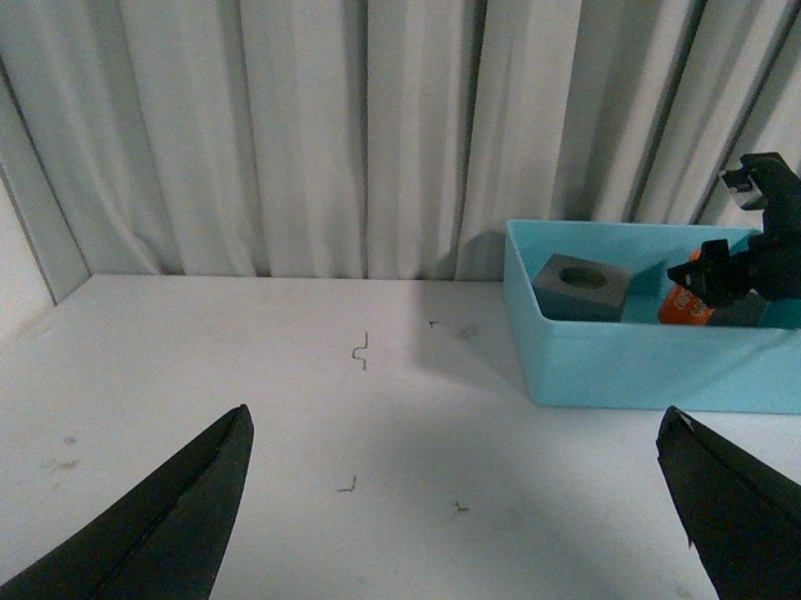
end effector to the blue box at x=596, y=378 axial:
11.2 in
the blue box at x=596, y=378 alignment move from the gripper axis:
6.7 in right, 8.4 in down
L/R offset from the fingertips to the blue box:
6.7 in right
